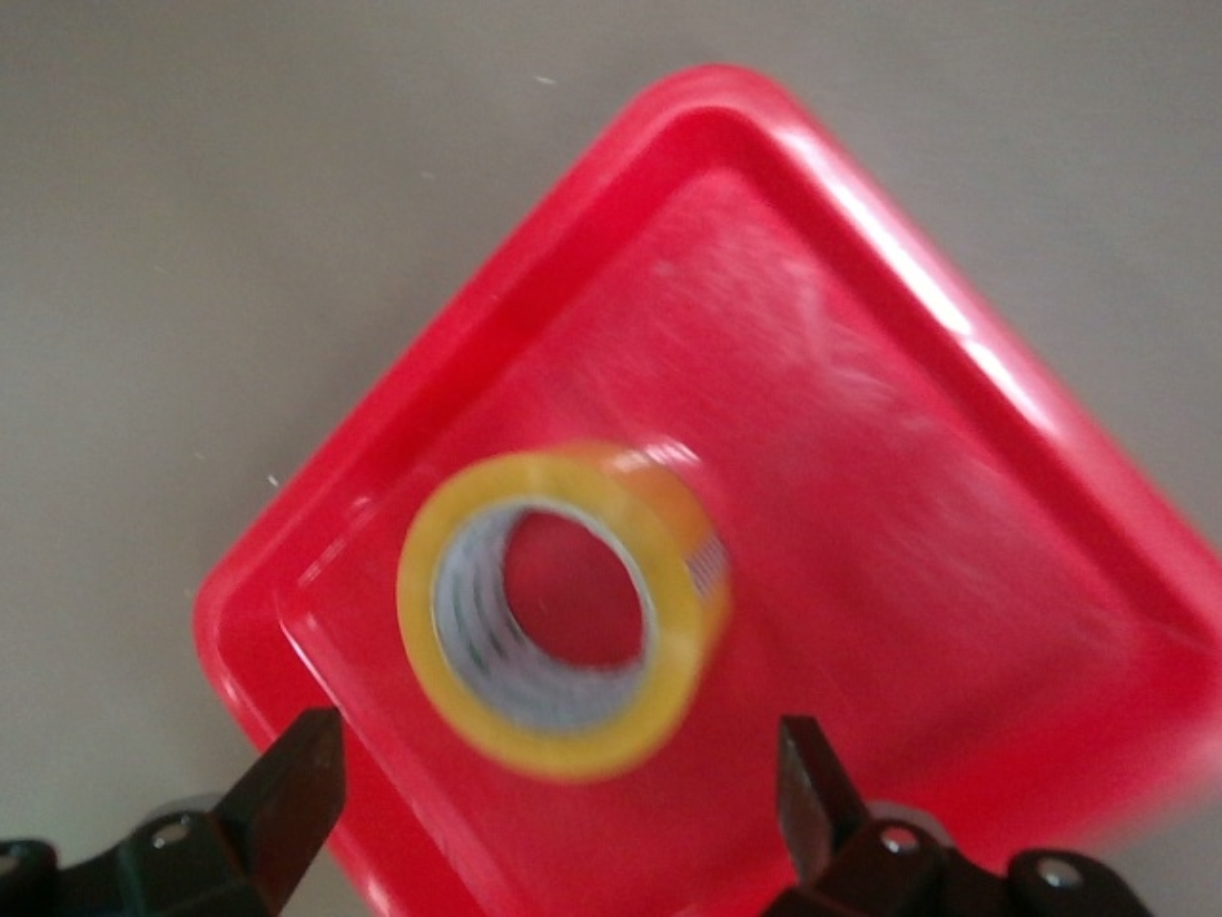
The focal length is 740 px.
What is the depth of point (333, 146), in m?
0.311
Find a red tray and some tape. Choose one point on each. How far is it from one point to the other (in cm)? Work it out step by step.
Red tray: pixel (969, 587), depth ≈ 24.8 cm
Tape: pixel (554, 717), depth ≈ 25.9 cm
Offset across the image ≈ 14.8 cm
Depth offset = 25.9 − 24.8 = 1.1 cm
Straight-line distance = √(offset across the image² + depth offset²) = √(14.8² + 1.1²) = 14.8 cm
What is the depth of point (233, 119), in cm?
32.5
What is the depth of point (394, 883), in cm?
31.3
